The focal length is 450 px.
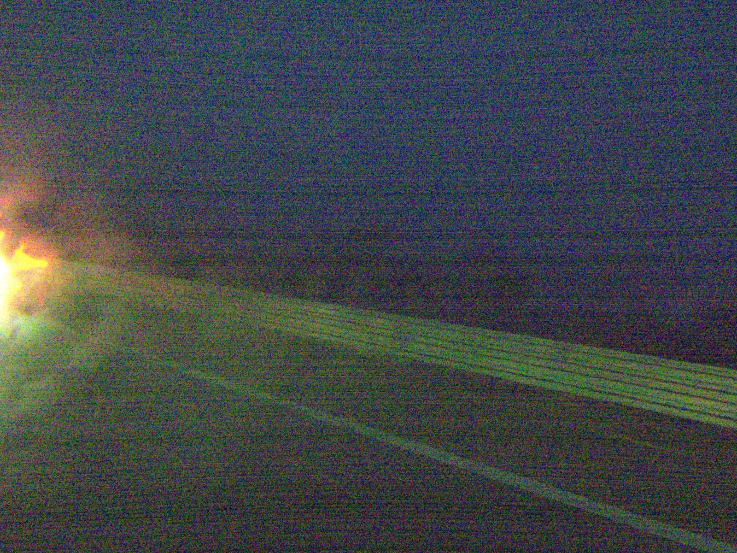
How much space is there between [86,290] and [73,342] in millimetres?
8605

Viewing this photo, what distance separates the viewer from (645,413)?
6.66 metres

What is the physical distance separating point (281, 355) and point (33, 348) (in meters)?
4.14

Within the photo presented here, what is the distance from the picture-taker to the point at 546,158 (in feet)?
4.96

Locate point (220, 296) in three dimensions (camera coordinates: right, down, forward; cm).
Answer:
(-370, 47, 1146)

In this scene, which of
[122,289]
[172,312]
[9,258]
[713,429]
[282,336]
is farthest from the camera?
[122,289]

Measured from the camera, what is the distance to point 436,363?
813cm

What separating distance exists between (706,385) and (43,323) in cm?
1165

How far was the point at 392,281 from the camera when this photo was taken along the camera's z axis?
6031cm

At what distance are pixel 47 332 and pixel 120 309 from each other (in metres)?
5.05

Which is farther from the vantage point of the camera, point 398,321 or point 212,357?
point 398,321

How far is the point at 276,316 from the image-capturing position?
10.3 meters

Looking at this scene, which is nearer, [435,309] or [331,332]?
[435,309]

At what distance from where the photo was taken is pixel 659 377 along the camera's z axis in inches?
248

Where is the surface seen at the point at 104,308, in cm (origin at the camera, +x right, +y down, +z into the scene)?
(-779, 92, 1362)

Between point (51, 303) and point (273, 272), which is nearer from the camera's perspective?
point (51, 303)

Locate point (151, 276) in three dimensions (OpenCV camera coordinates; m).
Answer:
(-6.28, 0.01, 13.33)

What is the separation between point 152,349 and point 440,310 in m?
5.15

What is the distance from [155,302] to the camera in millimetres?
13138

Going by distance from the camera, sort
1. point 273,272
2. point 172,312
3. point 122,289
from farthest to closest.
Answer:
point 273,272 → point 122,289 → point 172,312

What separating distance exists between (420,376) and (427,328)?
2.95ft

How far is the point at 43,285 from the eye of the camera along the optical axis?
16457 millimetres

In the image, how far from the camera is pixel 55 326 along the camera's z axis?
938 cm
